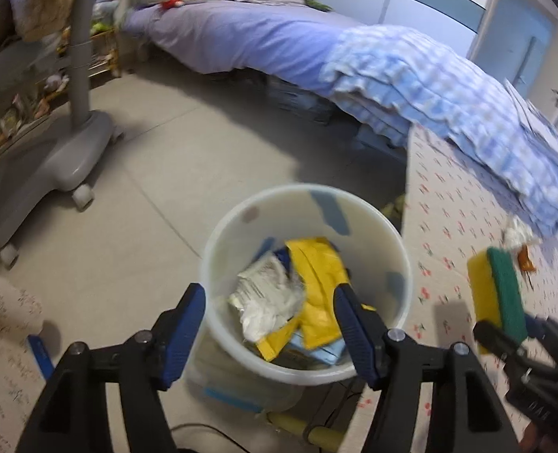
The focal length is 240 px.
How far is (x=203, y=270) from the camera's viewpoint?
19.0 cm

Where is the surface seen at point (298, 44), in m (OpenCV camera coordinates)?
(0.059, -0.498, 0.528)

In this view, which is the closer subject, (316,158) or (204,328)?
(204,328)

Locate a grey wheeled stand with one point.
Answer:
(54, 153)

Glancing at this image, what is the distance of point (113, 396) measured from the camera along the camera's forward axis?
0.30 m

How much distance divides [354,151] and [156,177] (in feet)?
2.21

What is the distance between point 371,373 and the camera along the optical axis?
0.07 metres

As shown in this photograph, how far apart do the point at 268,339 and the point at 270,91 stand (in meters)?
0.91

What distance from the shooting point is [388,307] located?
0.20 meters

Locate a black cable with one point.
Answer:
[236, 443]

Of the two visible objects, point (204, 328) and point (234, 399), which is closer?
point (234, 399)

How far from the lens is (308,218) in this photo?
0.28 metres

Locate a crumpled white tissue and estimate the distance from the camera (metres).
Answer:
(267, 314), 0.227 metres

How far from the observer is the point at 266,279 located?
273mm

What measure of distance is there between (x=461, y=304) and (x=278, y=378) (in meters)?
0.20

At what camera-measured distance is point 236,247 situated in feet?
0.82

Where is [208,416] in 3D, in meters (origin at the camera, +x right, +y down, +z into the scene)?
(-0.127, 0.353, 0.333)

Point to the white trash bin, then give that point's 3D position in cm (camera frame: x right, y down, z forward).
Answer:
(223, 251), at (-5.2, 2.4, 22.4)

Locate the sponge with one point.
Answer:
(496, 291)

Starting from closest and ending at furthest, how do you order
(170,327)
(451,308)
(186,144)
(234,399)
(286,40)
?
1. (170,327)
2. (451,308)
3. (234,399)
4. (286,40)
5. (186,144)

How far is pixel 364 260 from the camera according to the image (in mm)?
264

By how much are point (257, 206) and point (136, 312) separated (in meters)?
0.38
